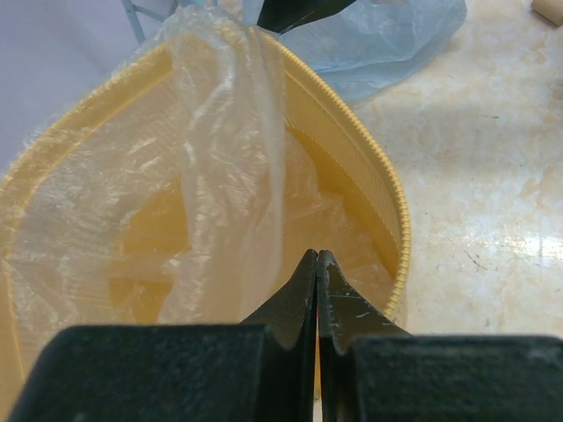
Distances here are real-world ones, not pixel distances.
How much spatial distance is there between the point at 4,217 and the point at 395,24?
0.475m

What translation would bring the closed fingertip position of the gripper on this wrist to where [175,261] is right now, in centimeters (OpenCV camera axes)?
(-11.2, 2.8, 21.6)

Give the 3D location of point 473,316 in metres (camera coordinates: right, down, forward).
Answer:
(0.212, 0.117, 0.398)

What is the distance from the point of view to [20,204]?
27.2 centimetres

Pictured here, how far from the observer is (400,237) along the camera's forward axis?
0.543 ft

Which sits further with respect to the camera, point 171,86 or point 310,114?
point 171,86

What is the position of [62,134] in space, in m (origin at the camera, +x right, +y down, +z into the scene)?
(-0.150, -0.052, 0.276)

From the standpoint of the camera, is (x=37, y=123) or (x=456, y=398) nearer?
(x=456, y=398)

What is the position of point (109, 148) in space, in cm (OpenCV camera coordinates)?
(-12.4, -4.6, 28.9)

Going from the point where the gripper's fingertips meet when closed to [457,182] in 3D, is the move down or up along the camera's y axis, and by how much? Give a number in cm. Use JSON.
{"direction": "up", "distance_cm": 5.5}

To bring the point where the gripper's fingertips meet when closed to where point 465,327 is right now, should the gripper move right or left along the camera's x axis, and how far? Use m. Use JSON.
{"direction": "right", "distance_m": 0.188}

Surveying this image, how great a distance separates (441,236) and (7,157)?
624 millimetres

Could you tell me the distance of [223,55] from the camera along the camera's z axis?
8.65 inches

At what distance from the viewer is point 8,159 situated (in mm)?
598

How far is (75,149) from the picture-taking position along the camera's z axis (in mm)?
281

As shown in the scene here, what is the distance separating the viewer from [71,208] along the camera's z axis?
28.8 centimetres

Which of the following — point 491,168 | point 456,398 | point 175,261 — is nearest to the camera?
point 456,398

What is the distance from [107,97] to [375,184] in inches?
7.70

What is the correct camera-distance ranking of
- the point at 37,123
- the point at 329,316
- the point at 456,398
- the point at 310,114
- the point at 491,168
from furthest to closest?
the point at 37,123 > the point at 491,168 > the point at 310,114 > the point at 329,316 > the point at 456,398

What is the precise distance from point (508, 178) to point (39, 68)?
2.308 ft

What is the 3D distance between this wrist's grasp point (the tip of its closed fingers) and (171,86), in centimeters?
19.4

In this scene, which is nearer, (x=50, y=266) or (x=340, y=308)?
(x=340, y=308)

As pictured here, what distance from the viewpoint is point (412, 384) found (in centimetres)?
3.0

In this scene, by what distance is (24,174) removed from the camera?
273mm

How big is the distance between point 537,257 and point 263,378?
462 millimetres

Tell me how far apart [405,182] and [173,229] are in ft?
0.967

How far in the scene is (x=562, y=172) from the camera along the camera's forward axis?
0.414 meters
